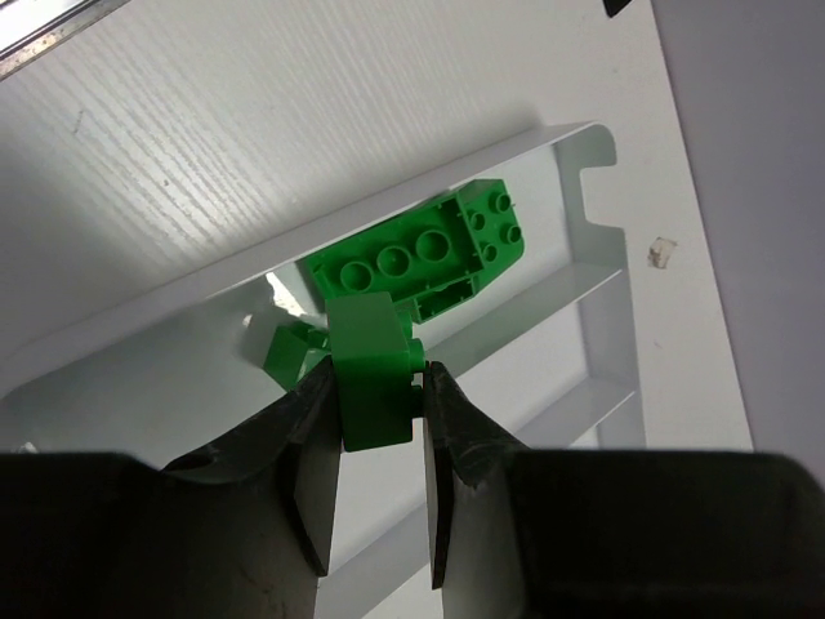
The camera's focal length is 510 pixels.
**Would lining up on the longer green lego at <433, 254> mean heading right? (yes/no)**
yes

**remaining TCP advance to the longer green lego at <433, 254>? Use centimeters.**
6.0 cm

